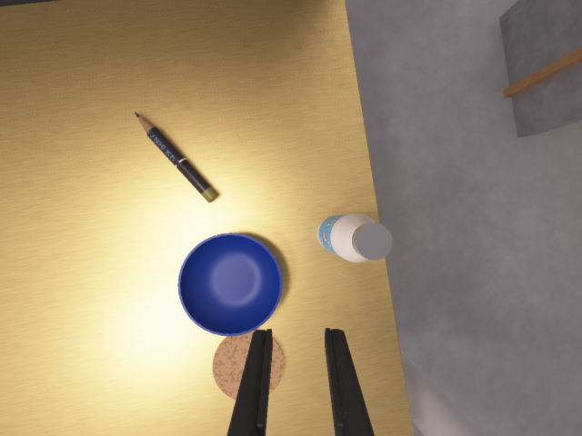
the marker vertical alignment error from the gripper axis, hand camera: Up by 15 millimeters.
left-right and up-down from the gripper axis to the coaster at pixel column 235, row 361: Left by 77 millimeters, down by 221 millimeters.
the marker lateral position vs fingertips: Left by 144 millimeters.
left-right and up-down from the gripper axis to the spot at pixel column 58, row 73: Left by 298 millimeters, up by 112 millimeters.
